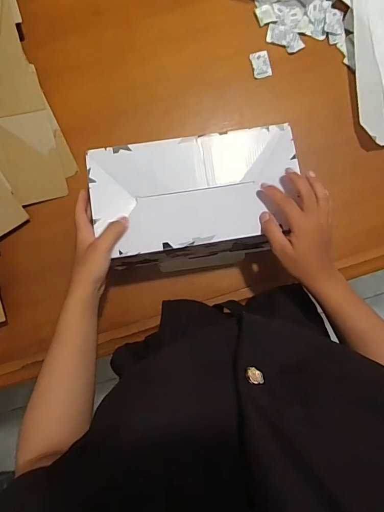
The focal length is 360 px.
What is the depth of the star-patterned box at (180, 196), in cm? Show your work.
Edge pixels: (90, 199), (299, 171)
True span: about 30.6 cm
Span in pixels = sqrt((299 - 90)^2 + (199 - 171)^2) = 211 px
Depth = focal length * true span / span in pixels = 360 * 30.6 / 211 = 52.2 cm
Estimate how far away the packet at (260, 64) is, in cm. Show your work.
Edge pixels: (257, 51), (264, 78)
True span: about 4.5 cm
Span in pixels = sqrt((264 - 257)^2 + (78 - 51)^2) = 28 px
Depth = focal length * true span / span in pixels = 360 * 4.5 / 28 = 57.9 cm
